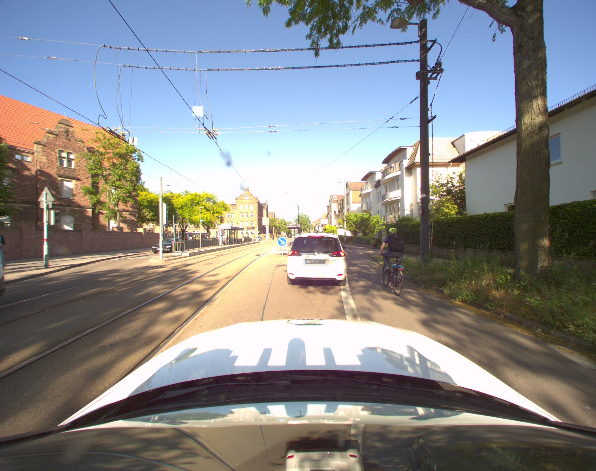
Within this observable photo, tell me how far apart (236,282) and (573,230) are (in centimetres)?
1027

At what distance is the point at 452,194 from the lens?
17.4m

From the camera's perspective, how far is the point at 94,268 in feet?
38.4

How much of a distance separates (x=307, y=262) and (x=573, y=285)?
5253mm

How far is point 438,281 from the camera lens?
623cm

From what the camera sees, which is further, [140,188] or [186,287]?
[140,188]

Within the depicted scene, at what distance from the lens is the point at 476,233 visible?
32.4 feet

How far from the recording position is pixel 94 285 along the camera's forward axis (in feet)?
24.6

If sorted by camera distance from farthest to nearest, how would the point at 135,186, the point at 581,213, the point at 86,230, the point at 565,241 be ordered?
1. the point at 135,186
2. the point at 86,230
3. the point at 565,241
4. the point at 581,213

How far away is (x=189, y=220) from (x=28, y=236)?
35.1m

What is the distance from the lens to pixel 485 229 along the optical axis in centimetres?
940

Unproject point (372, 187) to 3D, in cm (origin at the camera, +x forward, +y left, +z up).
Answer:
(3469, -1101, 715)

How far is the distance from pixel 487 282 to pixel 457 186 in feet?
59.3

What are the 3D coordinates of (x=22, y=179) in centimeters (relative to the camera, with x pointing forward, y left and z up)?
(2763, 3463, 668)

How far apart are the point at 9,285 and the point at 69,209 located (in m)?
36.2

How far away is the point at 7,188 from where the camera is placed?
16.6 m

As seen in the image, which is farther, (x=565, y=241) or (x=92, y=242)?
(x=92, y=242)

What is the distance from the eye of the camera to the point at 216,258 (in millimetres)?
16197

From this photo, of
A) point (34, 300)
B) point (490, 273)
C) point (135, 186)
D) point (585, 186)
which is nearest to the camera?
point (490, 273)

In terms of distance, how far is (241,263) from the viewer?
1272 cm

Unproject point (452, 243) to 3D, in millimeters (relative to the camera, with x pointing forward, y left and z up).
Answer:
(11623, -7813, -504)

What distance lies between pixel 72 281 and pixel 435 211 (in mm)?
21577

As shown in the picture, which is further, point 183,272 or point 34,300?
point 183,272
